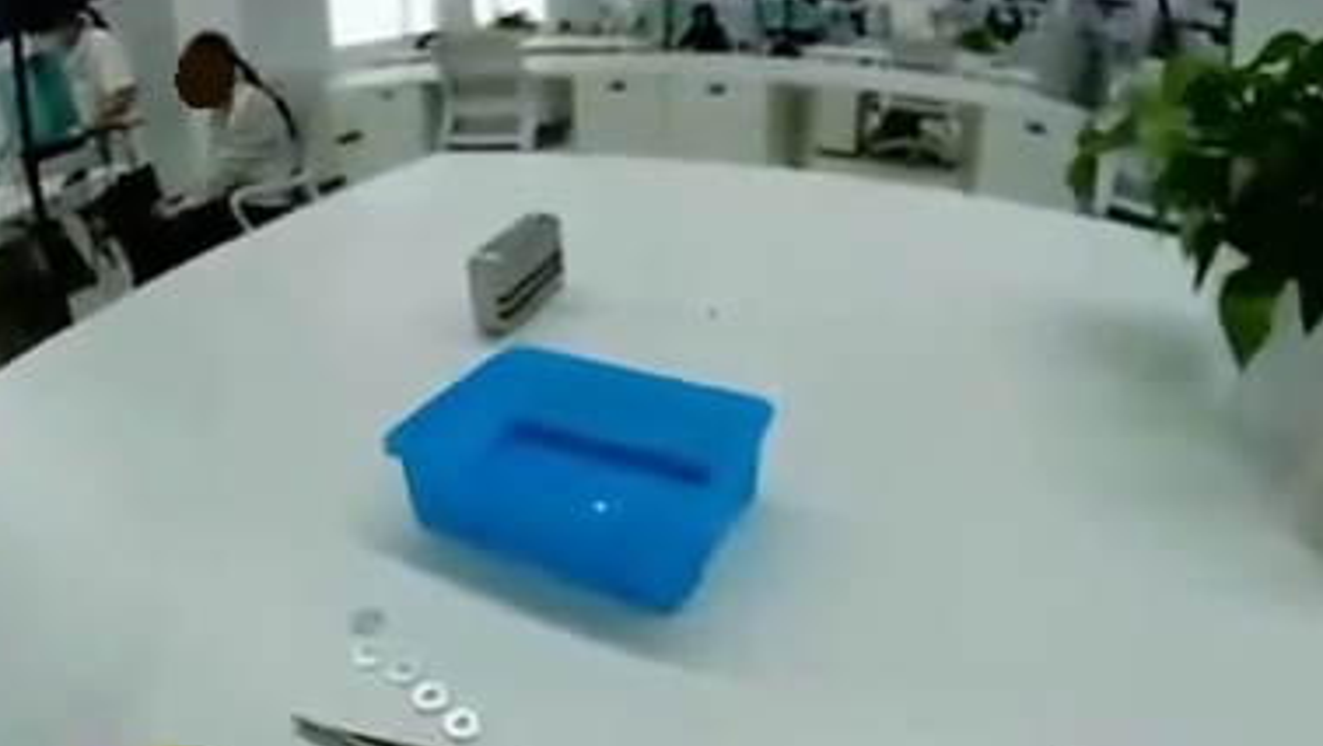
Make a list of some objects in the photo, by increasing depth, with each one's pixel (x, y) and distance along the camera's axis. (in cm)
1. blue plastic tray: [624, 485]; 40.4 cm
2. gray chair: [488, 92]; 286.0 cm

